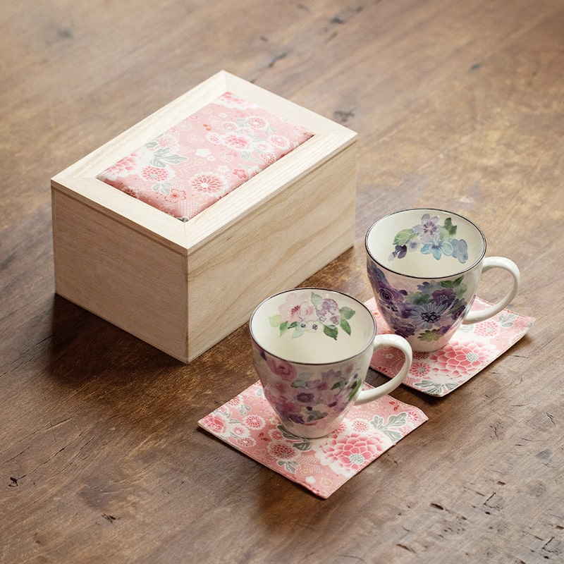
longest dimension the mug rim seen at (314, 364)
About 8.2 centimeters, I think.
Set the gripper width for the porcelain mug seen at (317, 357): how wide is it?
Around 9.2 centimeters across.
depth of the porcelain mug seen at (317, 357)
The porcelain mug seen at (317, 357) sits about 117.9 centimeters away.
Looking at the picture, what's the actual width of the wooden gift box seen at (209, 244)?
roughly 16.6 centimeters
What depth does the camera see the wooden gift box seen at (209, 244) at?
Roughly 120.9 centimeters.
